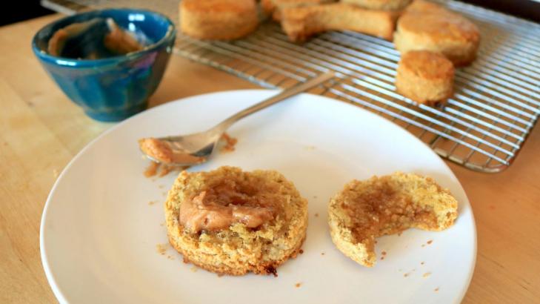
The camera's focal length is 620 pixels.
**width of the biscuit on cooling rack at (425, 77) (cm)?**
Looks like 4.0cm.

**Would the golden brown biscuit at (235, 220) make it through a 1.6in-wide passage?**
nope

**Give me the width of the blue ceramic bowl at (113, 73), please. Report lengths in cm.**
I'd put it at 7.8cm.

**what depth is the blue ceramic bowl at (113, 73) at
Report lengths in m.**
The camera is 0.385m from the blue ceramic bowl at (113, 73).

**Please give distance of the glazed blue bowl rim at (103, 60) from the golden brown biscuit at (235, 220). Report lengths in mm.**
Looks like 140mm.

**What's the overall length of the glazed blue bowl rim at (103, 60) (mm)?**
Around 88mm long.

